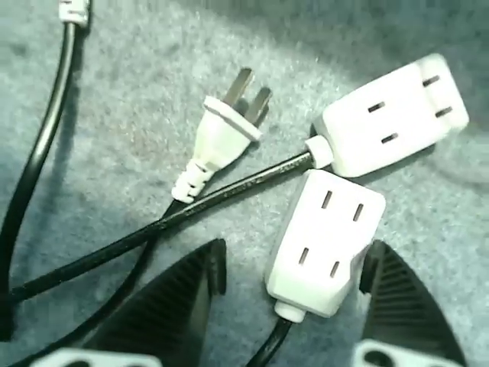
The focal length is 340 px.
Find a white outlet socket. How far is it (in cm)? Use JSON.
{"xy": [328, 229], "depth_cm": 12.4}
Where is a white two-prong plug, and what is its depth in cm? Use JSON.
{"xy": [226, 134], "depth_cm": 12.5}
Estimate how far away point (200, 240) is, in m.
0.138
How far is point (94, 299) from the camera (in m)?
0.136
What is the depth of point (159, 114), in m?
0.135
